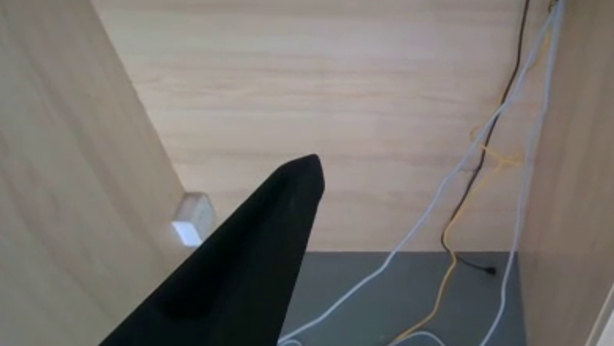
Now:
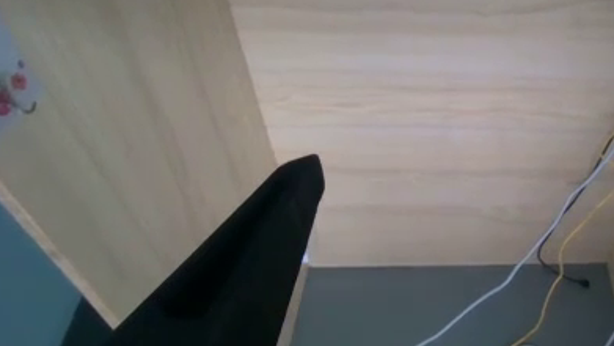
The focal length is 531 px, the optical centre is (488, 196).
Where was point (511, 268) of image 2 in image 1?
[418, 254]
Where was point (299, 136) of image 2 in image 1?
[176, 119]
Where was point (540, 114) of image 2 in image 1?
[416, 97]
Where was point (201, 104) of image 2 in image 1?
[32, 80]
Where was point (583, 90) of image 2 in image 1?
[455, 73]
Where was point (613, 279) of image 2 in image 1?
[517, 267]
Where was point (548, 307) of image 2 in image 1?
[449, 294]
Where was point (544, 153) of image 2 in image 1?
[428, 138]
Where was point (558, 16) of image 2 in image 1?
out of view
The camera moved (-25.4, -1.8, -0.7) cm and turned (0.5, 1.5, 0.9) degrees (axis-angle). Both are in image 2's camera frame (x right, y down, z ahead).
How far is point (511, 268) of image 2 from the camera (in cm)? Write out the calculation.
Match in image 1: (418, 254)
Lens distortion: small
With the camera's turn undone = (418, 254) rotated by (-0.5, -1.5, -0.9) degrees = (405, 260)
Shift in x = 405 - 511 = -106 px
Pixels from centre = 405 - 488 = -83 px
Depth = (focal length * move right - pixels from centre * move ahead) / shift = (531 * (-25.4) - (-83) * (-0.7)) / (-106) = (-13487.4 - 58.1) / (-106) = -13545.5 / (-106) = 127.8 cm
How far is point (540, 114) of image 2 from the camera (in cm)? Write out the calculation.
Match in image 1: (416, 97)
Lens distortion: small
With the camera's turn undone = (416, 97) rotated by (-0.5, -1.5, -0.9) degrees = (400, 103)
Shift in x = 400 - 540 = -140 px
Pixels from centre = 400 - 488 = -88 px
Depth = (focal length * move right - pixels from centre * move ahead) / shift = (531 * (-25.4) - (-88) * (-0.7)) / (-140) = (-13487.4 - 61.6) / (-140) = -13549 / (-140) = 96.8 cm
